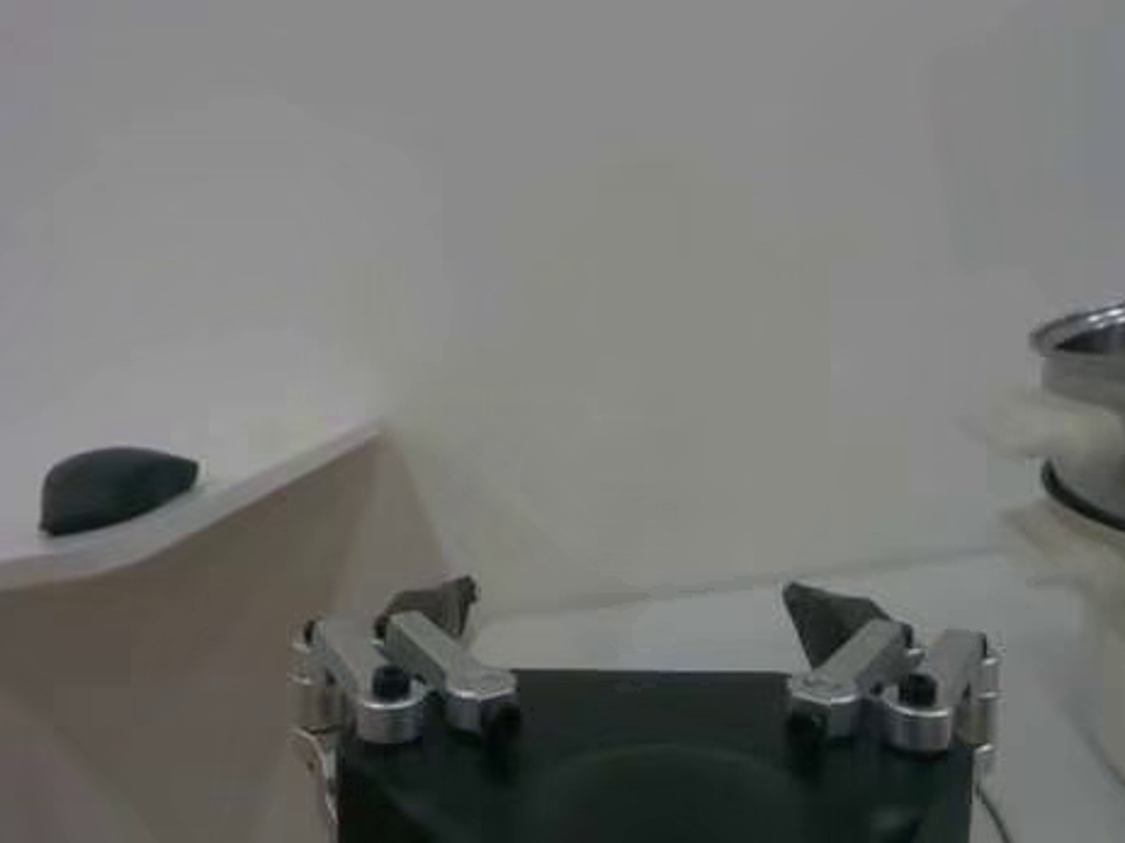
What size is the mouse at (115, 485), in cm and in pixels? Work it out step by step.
Actual size ≈ 9.5 cm
Opposite edges: (42, 500), (197, 469)
Apparent size = sqrt((197 - 42)^2 + (500 - 469)^2) = 158 px
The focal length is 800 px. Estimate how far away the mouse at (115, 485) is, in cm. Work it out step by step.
Depth = focal length * actual size / apparent size = 800 * 9.5 / 158 = 48.1 cm
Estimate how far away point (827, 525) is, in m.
0.701
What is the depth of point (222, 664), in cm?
83.1
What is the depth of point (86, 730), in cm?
87.6
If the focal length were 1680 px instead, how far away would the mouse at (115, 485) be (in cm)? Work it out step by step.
Depth = focal length * actual size / apparent size = 1680 * 9.5 / 158 = 101.0 cm
